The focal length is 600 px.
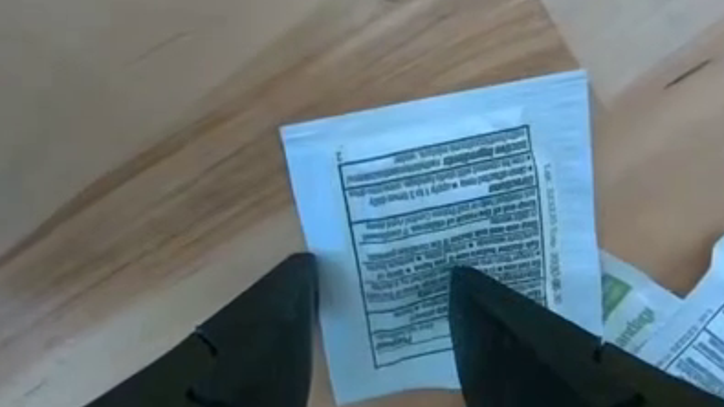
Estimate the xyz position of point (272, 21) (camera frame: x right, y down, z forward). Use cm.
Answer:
(-1.4, -2.9, 9.3)

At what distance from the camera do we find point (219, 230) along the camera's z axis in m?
0.10

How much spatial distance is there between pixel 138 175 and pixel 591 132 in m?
0.08

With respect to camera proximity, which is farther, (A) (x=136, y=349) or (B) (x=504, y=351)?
(A) (x=136, y=349)

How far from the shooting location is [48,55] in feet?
0.29

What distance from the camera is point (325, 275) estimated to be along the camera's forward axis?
10.7cm

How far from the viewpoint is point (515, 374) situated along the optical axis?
8.0 cm

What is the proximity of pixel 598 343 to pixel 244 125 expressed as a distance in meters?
0.06

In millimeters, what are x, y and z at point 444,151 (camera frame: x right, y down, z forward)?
(14, -9, 103)

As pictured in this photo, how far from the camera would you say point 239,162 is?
0.10 meters

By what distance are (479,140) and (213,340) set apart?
5.6cm

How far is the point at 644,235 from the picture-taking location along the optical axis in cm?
11.6

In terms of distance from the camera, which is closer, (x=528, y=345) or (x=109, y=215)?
(x=528, y=345)

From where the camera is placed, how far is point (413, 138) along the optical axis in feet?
0.33

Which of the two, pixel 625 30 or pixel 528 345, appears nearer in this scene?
pixel 528 345

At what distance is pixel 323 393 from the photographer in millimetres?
115

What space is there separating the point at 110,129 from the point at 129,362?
1.71 inches

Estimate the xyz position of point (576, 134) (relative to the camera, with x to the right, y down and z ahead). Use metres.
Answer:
(0.037, -0.012, 0.105)

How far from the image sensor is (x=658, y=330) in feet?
0.40

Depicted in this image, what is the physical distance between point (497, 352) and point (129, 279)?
0.06 m

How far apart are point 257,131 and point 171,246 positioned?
1.00 inches
